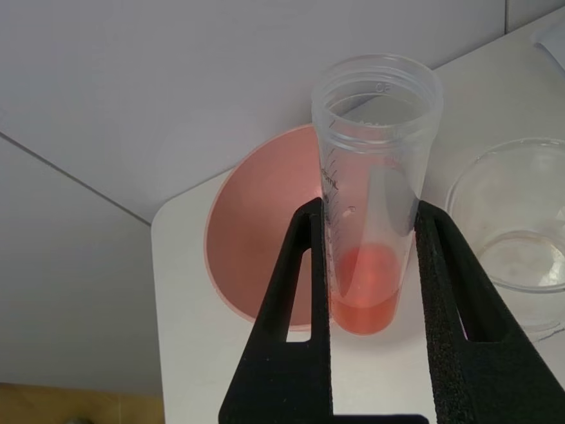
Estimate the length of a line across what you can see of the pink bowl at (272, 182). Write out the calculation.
Real size ≈ 13.3 cm
Edge pixels: (218, 291), (305, 125)
Size in pixels = √((305 − 218)² + (291 − 125)²) = 187 px
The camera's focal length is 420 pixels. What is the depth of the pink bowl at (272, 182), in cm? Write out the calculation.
Distance from the camera = focal length × real size ÷ size in pixels = 420 × 13.3 ÷ 187 = 29.9 cm
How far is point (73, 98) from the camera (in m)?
0.303
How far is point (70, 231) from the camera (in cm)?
41.3
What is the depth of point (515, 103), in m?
0.341
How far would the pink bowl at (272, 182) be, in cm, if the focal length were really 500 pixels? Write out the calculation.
Distance from the camera = focal length × real size ÷ size in pixels = 500 × 13.3 ÷ 187 = 35.6 cm
